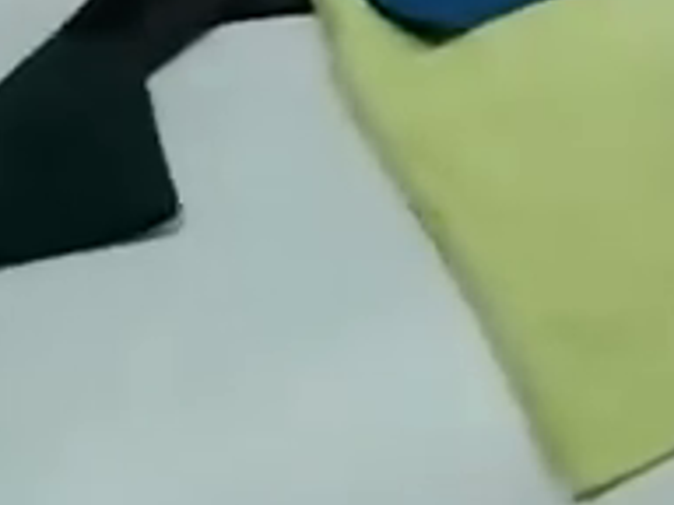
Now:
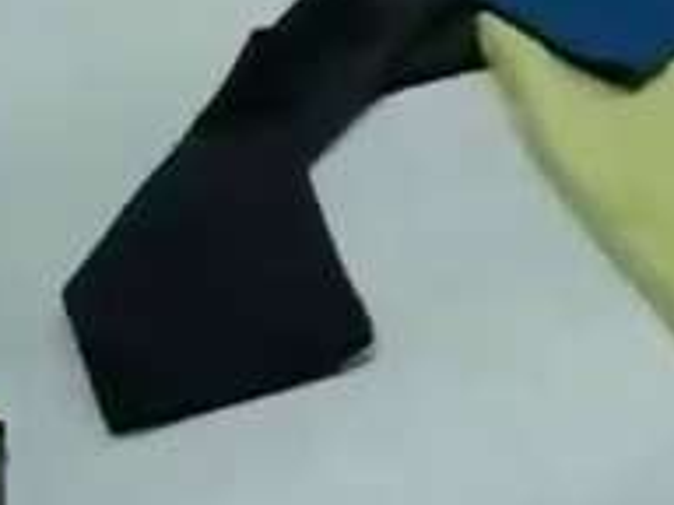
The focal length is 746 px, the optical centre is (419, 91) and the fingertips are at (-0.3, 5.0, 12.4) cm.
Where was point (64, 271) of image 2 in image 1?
out of view
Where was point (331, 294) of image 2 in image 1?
[150, 176]
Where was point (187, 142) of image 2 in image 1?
[53, 40]
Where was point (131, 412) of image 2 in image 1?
out of view
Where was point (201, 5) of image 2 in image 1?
out of view
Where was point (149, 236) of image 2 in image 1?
[9, 113]
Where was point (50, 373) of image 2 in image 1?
out of view
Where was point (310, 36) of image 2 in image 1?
out of view
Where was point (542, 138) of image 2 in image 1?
[349, 78]
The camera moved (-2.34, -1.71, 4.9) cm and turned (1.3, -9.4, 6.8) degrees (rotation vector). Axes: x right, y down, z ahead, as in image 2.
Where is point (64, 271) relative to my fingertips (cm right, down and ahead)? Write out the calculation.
In image 1: out of view, so can't triangulate
Depth by eye ~ 23.8 cm
Right of the camera ~ -12.6 cm
Down from the camera ~ 6.4 cm
Offset = (right, down, depth) - fingertips = (-12.6, 6.4, 23.8) - (-0.3, 5.0, 12.4) = (-12.3, 1.4, 11.4) cm
Between the fingers? no
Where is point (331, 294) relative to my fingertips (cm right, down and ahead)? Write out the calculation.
In image 1: (150, 176)
Lens distortion: noticeable, but triangulation still works here
With the camera's turn undone = (150, 176) rotated by (-1.3, 9.4, -6.8) degrees = (293, 212)
Disparity in y = 212 - 294 = -82 px
Pixels from centre = 212 - 91 = 121 px
Depth = (focal length * move down - pixels from centre * move ahead) / disparity = (746 * (-1.71) - 121 * 4.9) / (-82) = (-1275.66 - 592.9) / (-82) = -1868.56 / (-82) = 22.8 cm
Right of the camera ~ -2.8 cm
Down from the camera ~ 6.4 cm
Offset = (right, down, depth) - fingertips = (-2.8, 6.4, 22.8) - (-0.3, 5.0, 12.4) = (-2.5, 1.4, 10.4) cm
Between the fingers? no
